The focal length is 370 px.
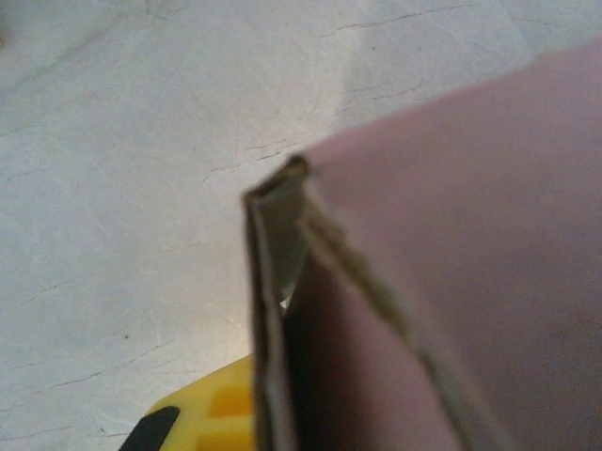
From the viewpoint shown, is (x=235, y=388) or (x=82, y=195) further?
(x=82, y=195)

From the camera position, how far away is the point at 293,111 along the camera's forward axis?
0.15 metres

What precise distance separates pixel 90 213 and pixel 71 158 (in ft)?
0.07

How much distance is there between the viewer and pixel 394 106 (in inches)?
6.09

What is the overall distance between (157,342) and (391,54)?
0.15 m

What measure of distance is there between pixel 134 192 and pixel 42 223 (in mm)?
33

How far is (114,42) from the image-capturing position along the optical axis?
5.39 inches

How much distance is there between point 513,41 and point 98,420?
0.23 m

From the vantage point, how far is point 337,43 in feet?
0.50

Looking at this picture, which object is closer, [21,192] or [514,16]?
[21,192]

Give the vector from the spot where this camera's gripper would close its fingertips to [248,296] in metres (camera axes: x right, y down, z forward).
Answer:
(-0.019, -0.009, 0.048)

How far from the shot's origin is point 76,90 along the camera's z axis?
134 millimetres

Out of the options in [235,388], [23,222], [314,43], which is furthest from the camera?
[314,43]

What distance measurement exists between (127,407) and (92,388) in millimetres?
14

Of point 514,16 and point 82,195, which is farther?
point 514,16

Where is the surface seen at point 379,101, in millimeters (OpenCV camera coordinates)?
(35, -52, 154)

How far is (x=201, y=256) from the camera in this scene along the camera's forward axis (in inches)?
5.48

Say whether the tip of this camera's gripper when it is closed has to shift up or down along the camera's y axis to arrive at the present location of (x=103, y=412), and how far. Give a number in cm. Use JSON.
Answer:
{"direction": "down", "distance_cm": 3.2}

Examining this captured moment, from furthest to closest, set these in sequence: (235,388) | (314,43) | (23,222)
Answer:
(314,43), (23,222), (235,388)

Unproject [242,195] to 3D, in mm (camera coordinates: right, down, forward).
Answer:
(-21, -12, 142)

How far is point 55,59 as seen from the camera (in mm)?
133

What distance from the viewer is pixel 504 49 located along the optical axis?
0.17m

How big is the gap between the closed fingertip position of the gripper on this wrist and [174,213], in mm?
76

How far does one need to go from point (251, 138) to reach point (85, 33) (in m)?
0.07

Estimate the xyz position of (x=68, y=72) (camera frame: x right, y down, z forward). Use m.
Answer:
(-0.083, -0.056, 0.134)

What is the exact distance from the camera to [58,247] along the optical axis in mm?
131

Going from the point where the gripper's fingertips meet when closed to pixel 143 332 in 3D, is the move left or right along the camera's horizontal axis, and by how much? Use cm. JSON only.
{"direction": "left", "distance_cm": 5.6}
